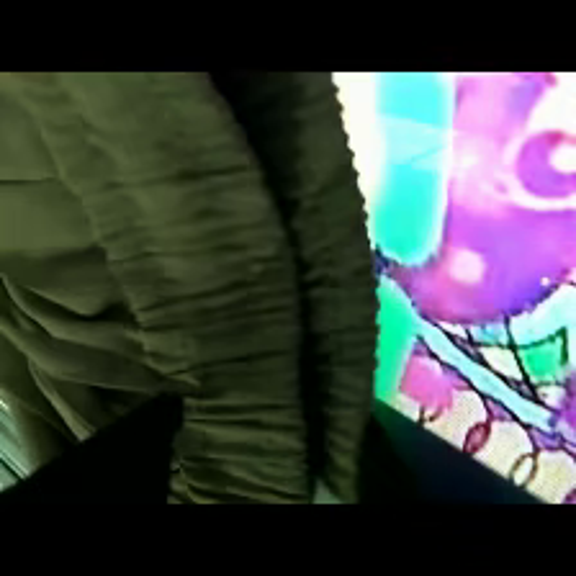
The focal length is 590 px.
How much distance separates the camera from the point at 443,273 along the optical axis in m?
0.155

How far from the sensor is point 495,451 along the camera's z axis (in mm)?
175

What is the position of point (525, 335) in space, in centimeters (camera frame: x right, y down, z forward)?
(7.0, 0.4, 15.0)

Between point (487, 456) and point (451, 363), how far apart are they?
0.033m

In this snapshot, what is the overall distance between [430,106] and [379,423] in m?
0.074

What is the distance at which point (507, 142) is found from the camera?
129mm

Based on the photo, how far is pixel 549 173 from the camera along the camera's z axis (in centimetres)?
12.7

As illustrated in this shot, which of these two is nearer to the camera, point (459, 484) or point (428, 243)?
point (459, 484)

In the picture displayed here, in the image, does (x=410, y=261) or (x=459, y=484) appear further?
(x=410, y=261)

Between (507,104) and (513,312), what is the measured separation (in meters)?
0.051

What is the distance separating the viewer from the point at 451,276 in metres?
0.154

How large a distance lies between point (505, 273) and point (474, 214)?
0.055ft

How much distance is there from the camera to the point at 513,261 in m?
0.142

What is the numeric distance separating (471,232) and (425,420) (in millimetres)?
68

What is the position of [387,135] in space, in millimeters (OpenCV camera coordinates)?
(33, -45, 143)

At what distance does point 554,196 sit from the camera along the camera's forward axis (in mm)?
129

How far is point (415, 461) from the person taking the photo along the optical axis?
12.0 centimetres

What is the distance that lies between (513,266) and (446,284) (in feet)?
0.060

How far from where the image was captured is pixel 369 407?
150 mm

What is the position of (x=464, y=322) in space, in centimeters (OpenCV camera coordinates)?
(5.8, 0.1, 15.9)
